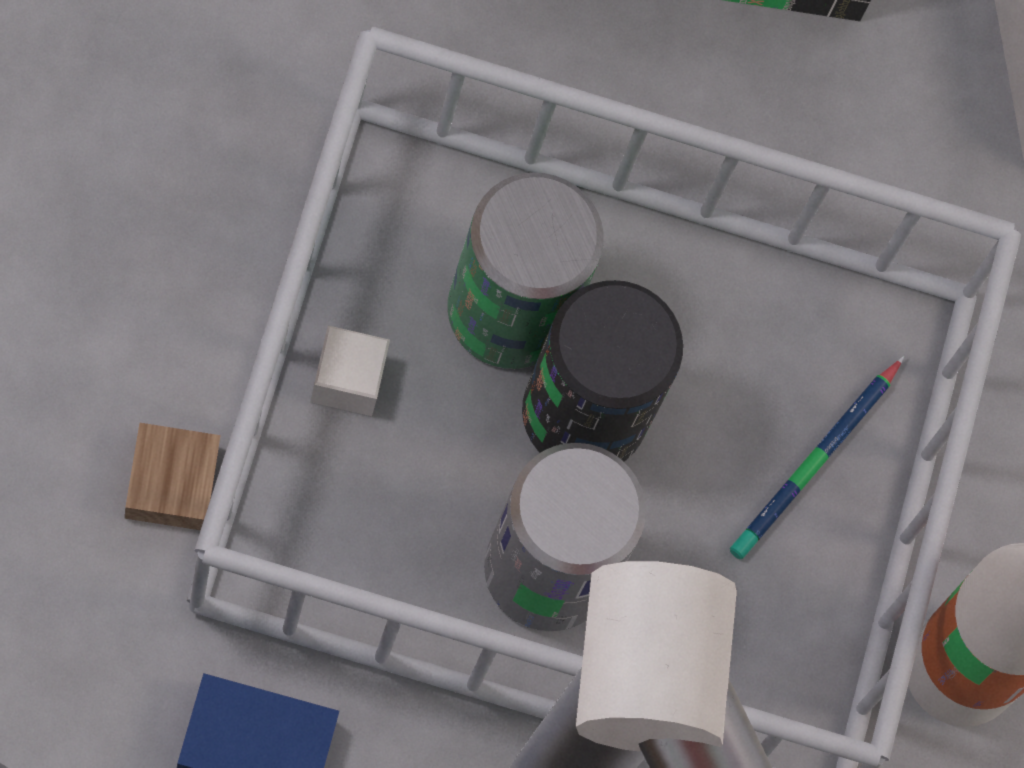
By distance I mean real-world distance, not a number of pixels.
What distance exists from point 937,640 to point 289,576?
1.067ft

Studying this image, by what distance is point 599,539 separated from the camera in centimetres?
185.7

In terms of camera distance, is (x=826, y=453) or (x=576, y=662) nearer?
(x=576, y=662)

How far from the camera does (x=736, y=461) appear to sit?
78.98 inches

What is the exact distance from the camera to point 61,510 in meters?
1.96

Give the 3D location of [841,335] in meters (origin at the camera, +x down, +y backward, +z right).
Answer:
(-0.026, -2.034, 0.173)

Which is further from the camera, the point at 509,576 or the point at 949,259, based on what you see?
the point at 949,259

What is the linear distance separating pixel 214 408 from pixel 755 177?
1.038ft

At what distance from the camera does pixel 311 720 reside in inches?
75.31

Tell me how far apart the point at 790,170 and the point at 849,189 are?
0.03 m

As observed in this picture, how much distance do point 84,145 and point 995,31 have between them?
49.7 centimetres

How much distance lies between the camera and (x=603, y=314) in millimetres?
1892

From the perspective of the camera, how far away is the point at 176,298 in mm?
1997

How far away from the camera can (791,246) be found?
6.677 feet

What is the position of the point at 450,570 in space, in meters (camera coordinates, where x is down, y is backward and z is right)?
(0.095, -1.970, -0.031)

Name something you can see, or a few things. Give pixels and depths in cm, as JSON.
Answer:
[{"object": "can", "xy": [603, 369], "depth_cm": 188.3}]

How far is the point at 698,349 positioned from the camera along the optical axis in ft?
6.63
